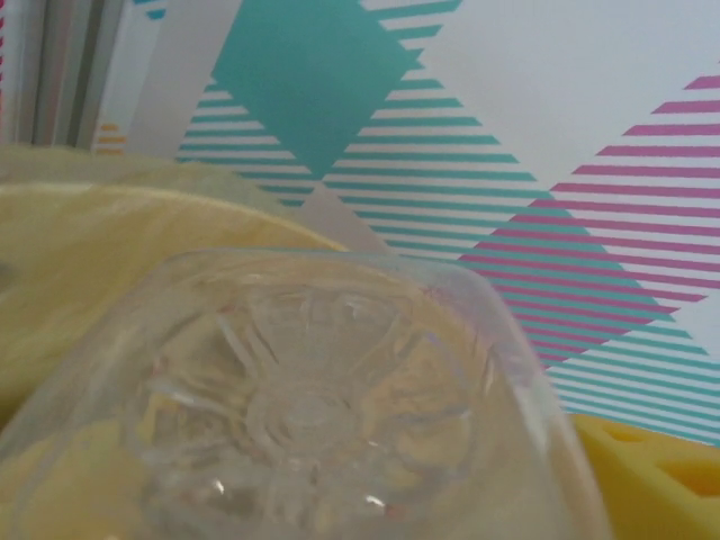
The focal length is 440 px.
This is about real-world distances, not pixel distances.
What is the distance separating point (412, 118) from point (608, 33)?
0.087 metres

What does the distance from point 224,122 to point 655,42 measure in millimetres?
216

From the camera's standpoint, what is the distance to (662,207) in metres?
0.194

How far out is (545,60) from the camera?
183 mm

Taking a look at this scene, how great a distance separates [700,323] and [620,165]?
0.091 meters

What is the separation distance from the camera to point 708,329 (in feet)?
0.700

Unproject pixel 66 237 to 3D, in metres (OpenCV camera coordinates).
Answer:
(-0.081, -0.010, 0.124)

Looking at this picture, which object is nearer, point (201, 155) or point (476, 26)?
point (476, 26)

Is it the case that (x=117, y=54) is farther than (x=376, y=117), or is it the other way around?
(x=117, y=54)

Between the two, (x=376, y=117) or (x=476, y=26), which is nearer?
(x=476, y=26)

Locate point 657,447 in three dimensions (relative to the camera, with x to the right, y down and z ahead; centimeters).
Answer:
(5.2, 3.0, 7.5)

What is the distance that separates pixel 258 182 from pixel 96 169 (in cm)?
16.2

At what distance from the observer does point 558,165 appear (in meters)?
0.202

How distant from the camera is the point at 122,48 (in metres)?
0.265

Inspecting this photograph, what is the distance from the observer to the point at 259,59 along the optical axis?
23.4cm

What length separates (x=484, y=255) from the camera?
24.2 centimetres

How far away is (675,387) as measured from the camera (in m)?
0.236
